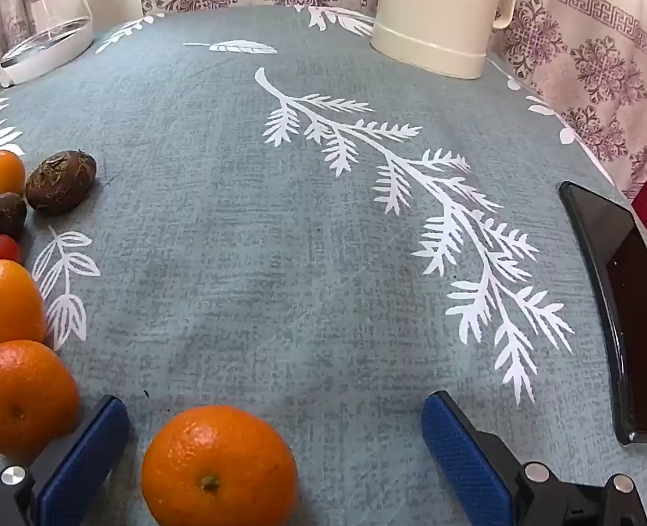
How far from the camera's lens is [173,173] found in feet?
0.568

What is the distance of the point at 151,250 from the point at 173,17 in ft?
1.477

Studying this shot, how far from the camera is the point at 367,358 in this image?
0.119 m

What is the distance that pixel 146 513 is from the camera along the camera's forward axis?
0.077 m

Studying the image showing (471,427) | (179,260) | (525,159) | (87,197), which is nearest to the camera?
(471,427)

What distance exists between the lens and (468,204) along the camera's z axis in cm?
17.6

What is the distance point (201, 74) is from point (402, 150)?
0.173 meters

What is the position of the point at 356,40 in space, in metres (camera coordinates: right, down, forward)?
(0.044, -0.248, 0.347)

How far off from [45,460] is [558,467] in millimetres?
164

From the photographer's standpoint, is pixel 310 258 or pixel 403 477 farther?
pixel 310 258

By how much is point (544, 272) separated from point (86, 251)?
0.218 m

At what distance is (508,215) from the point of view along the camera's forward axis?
0.586 feet

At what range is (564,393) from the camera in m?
0.116

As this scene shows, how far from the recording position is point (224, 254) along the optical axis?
0.469 feet

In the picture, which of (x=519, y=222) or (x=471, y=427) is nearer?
(x=471, y=427)

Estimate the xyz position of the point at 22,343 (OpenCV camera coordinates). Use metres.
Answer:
(-0.092, 0.023, 0.081)

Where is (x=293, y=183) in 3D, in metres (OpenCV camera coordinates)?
(-0.014, -0.038, 0.172)

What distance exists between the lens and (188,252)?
142 millimetres

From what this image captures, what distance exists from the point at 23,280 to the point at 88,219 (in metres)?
0.060

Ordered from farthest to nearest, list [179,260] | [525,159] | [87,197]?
[525,159], [87,197], [179,260]

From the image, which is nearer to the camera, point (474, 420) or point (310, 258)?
point (474, 420)

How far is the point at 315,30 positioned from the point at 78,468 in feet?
1.422

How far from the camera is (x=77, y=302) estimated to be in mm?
121
